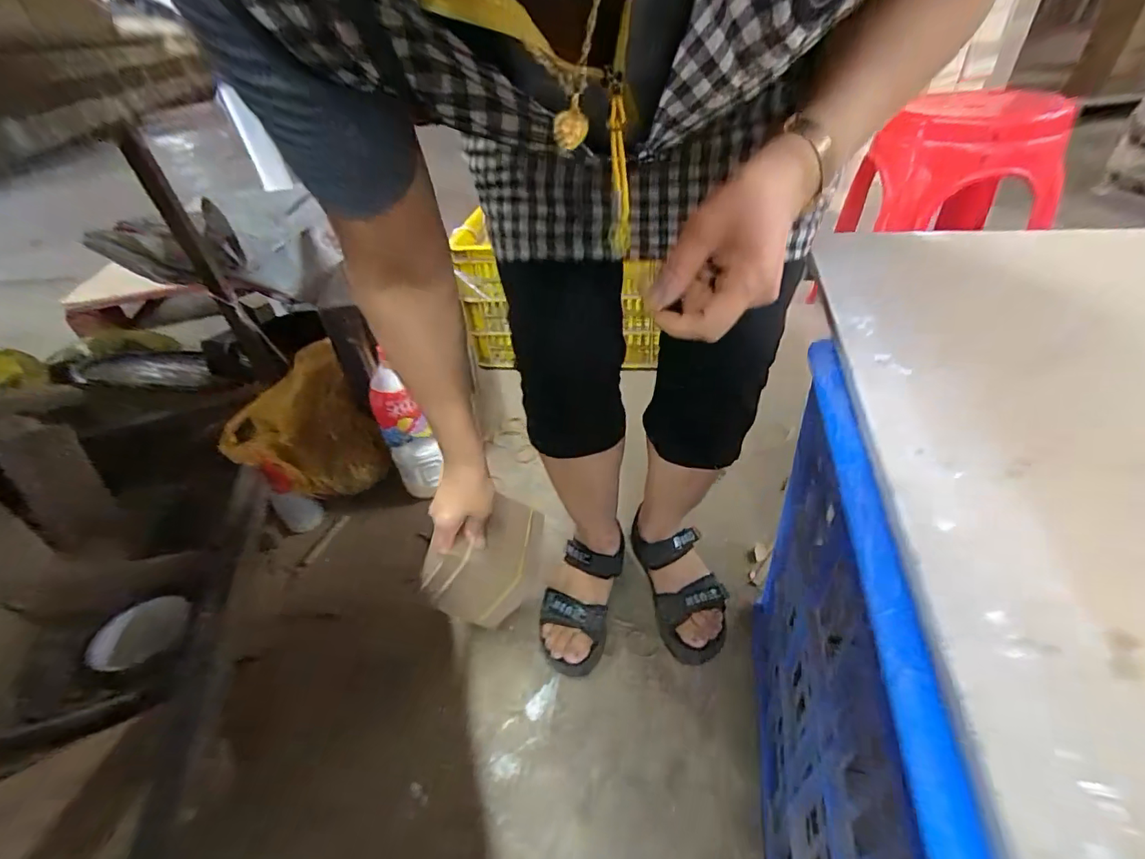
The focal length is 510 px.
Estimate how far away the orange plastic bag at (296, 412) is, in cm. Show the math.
Endpoints: (295, 354), (370, 489)
Physical size: about 27.0 cm
Apparent size = sqrt((370 - 295)^2 + (489 - 354)^2) = 154 px
Depth = focal length * physical size / apparent size = 510 * 27.0 / 154 = 89.4 cm
